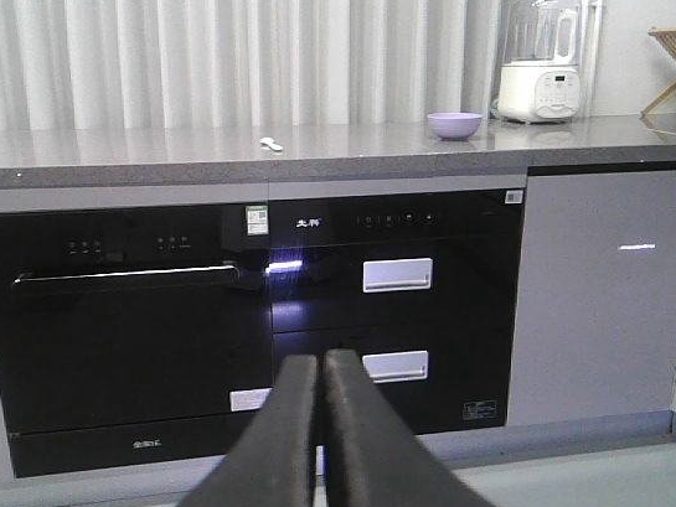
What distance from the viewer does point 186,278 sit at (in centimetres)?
128.5

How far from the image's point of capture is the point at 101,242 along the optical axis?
1243 millimetres

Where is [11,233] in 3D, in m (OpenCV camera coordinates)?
(-0.644, -0.039, 1.200)

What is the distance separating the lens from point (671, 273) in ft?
5.04

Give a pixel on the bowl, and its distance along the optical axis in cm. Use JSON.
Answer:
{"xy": [454, 123], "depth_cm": 145.7}

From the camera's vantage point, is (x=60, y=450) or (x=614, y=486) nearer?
(x=60, y=450)

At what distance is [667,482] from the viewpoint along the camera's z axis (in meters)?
1.55

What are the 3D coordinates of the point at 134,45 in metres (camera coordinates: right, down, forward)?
(-0.585, -0.601, 1.746)

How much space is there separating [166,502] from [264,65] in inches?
47.77

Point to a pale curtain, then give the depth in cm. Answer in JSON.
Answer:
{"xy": [180, 44], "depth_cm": 176.9}

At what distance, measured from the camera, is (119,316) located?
4.241 feet

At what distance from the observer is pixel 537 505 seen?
4.829ft

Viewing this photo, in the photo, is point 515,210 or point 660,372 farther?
point 660,372

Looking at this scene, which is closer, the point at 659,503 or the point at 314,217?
the point at 314,217

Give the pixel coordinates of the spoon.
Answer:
[269,143]

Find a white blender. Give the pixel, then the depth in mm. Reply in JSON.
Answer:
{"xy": [538, 61], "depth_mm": 1781}

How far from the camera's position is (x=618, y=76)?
2.01 metres

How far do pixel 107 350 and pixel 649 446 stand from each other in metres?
1.41

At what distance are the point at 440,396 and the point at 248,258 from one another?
597 mm

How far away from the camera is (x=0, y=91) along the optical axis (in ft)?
5.67

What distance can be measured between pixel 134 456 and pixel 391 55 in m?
1.32
